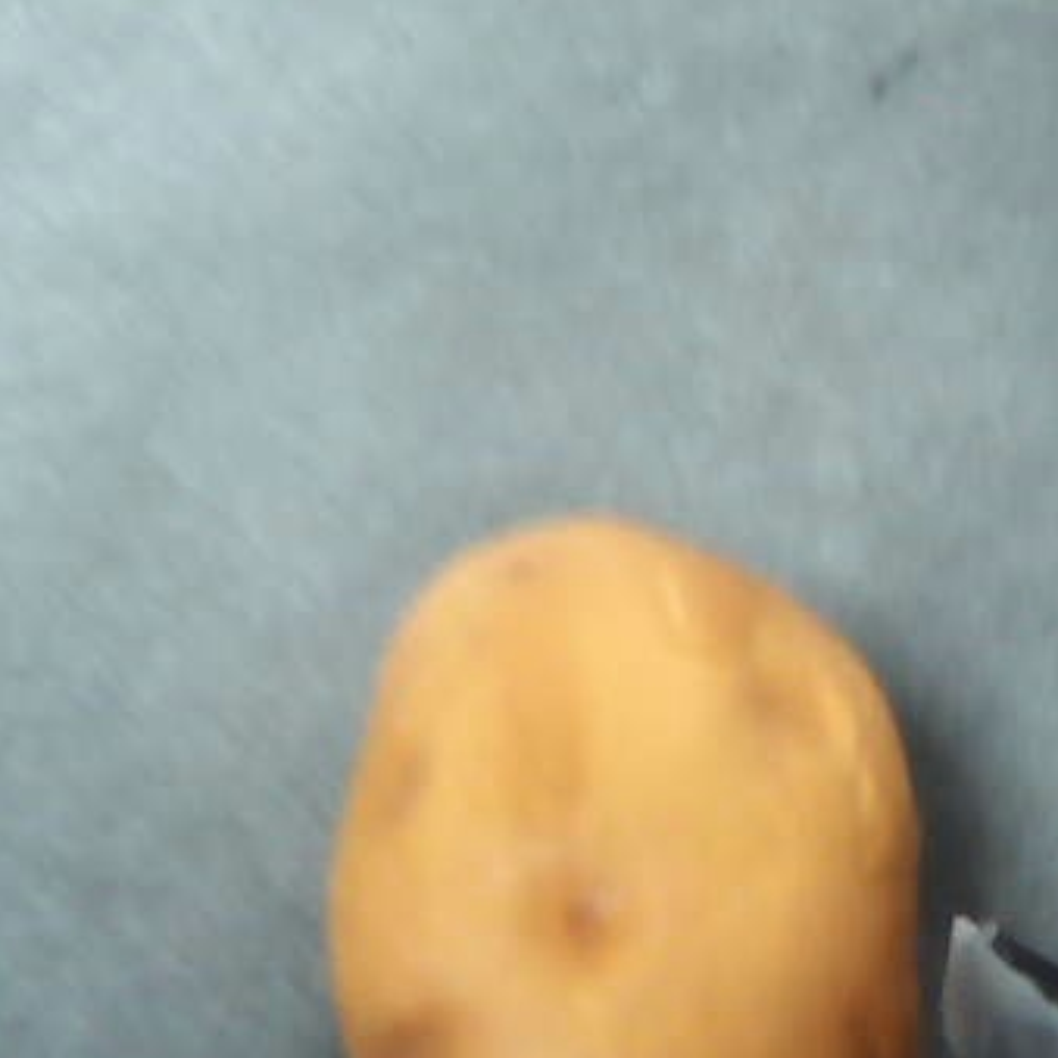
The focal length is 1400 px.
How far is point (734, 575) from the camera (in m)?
0.148
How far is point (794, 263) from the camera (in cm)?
22.3
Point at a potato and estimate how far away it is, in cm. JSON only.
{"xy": [625, 881], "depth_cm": 12.5}
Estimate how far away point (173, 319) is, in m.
0.237
